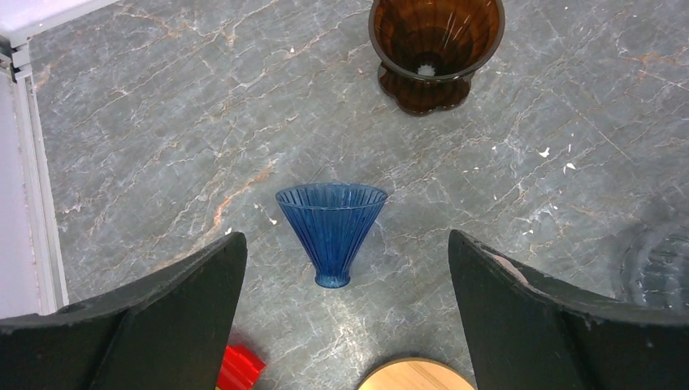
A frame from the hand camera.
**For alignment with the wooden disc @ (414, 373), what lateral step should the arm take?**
right by 0.054 meters

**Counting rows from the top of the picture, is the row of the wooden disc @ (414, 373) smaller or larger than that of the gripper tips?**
larger

